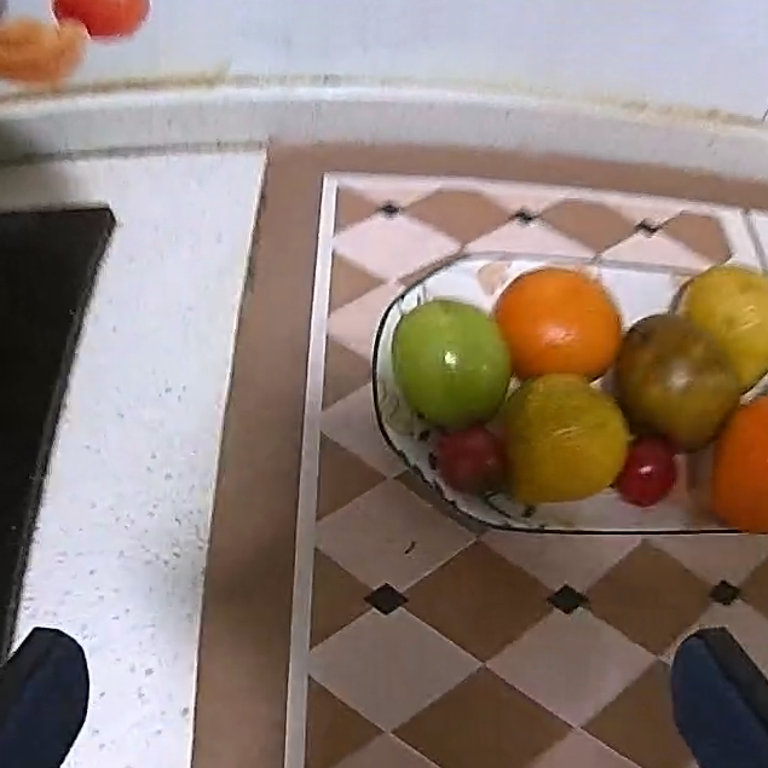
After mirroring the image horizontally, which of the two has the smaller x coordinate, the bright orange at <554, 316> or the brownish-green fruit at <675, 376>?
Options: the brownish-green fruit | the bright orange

the brownish-green fruit

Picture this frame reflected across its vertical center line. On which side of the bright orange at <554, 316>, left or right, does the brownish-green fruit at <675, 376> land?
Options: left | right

left

